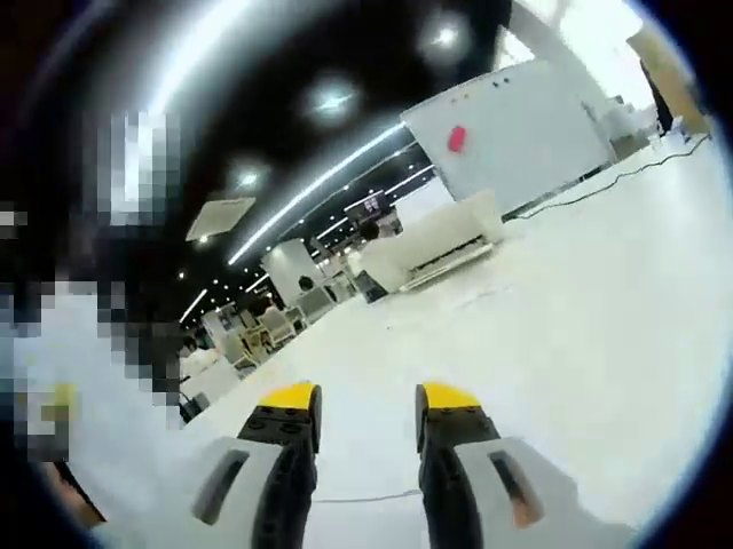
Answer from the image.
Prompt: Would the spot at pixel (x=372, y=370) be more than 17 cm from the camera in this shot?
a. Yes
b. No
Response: a. Yes

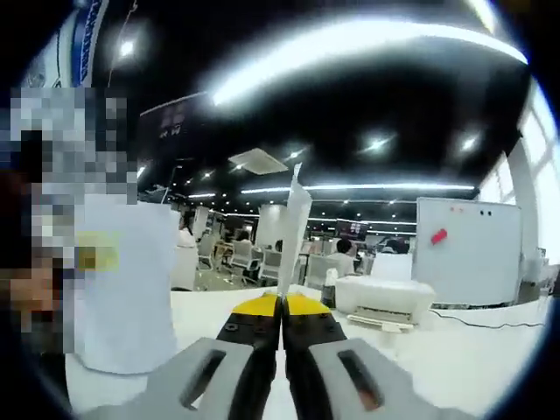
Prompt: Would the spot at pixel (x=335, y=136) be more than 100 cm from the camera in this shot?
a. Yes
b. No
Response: a. Yes

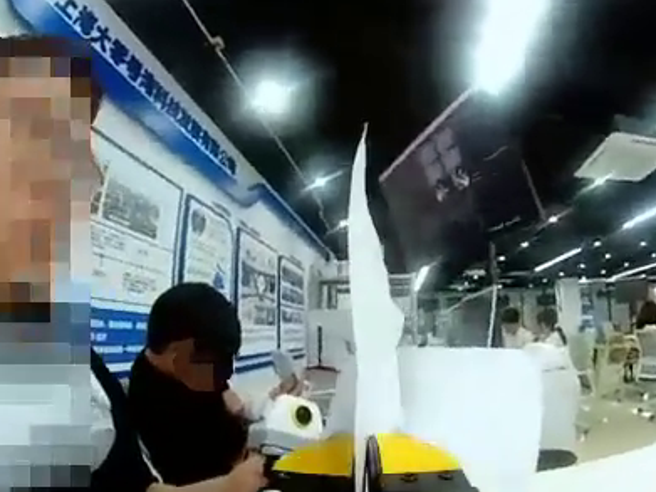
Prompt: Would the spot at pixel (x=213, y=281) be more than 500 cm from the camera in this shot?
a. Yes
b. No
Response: b. No

